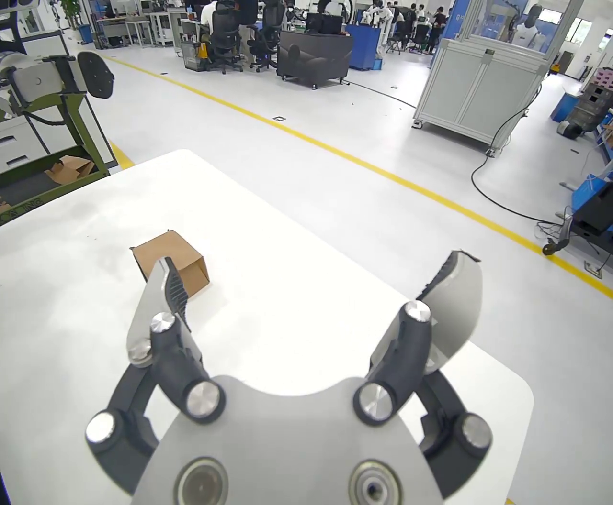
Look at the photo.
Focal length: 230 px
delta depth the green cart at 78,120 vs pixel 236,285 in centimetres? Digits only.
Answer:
26.8
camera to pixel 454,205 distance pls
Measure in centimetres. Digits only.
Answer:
158.8
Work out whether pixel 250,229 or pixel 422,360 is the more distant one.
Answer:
pixel 250,229
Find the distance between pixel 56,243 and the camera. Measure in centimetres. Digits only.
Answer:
45.0
